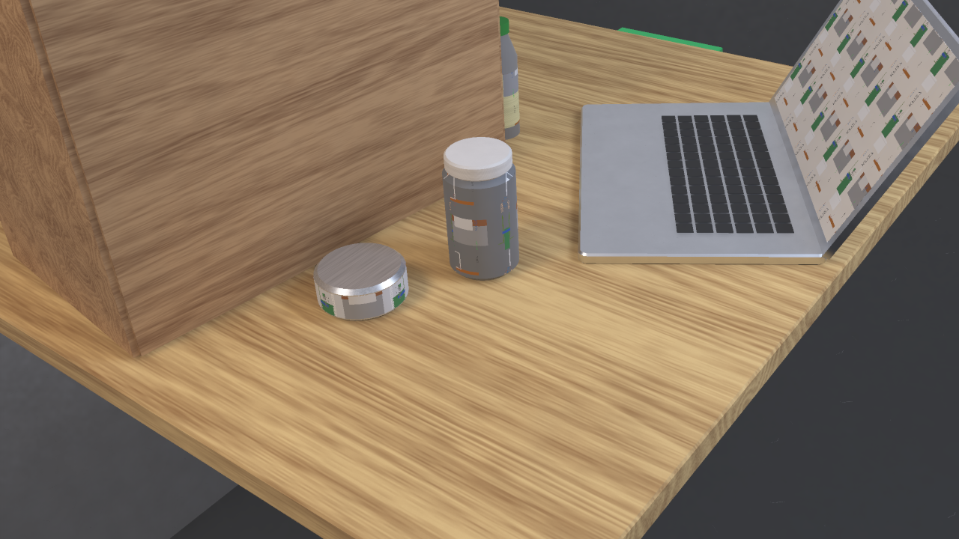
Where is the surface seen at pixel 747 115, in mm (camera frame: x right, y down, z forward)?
(316, -181, 1176)

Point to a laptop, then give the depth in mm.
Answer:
(772, 151), 1100 mm

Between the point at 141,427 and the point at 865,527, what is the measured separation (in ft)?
4.302

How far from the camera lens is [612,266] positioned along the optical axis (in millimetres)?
952

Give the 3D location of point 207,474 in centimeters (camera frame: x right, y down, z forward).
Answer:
(-52.3, 39.5, 191.5)

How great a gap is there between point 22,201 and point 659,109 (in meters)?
0.712

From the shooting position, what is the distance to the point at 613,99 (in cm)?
126.4

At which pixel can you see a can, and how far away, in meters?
(361, 281), 0.891 meters

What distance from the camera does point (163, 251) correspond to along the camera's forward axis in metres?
0.848

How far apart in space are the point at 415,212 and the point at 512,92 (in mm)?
209

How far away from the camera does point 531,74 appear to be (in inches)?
53.01

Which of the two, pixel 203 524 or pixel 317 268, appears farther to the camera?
pixel 203 524

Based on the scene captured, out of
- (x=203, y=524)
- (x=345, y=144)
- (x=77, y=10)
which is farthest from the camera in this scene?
(x=203, y=524)

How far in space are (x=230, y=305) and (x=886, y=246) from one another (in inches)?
82.28

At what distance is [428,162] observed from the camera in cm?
103.8

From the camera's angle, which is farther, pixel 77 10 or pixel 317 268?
pixel 317 268

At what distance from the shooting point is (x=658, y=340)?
853mm

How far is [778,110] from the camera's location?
3.835 ft

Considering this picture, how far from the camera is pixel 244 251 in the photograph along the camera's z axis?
0.910m
